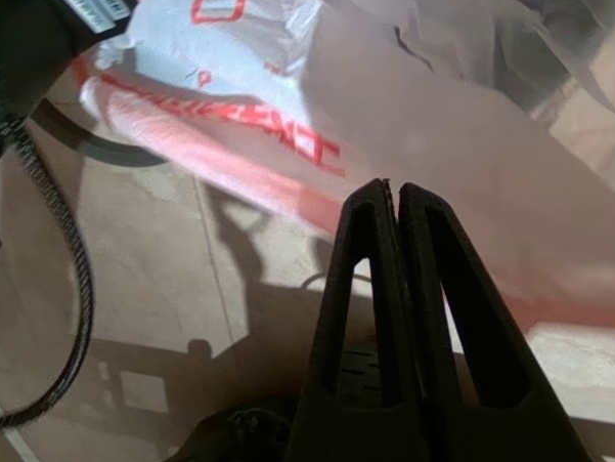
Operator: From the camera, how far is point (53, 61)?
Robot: Somewhere near 29.4 centimeters.
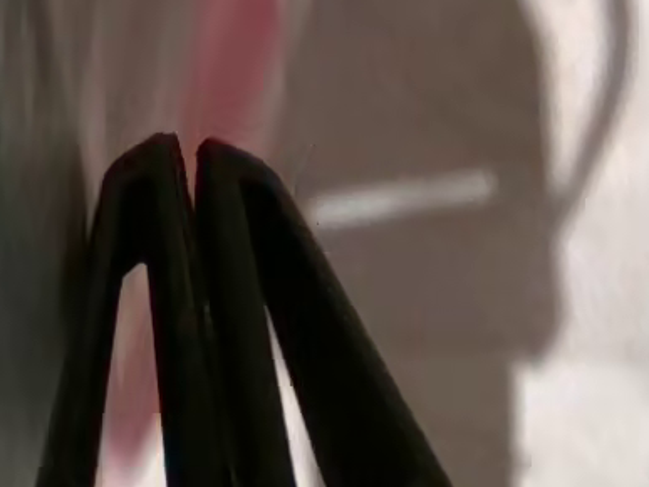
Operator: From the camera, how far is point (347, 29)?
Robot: Somewhere near 38.2 centimeters.
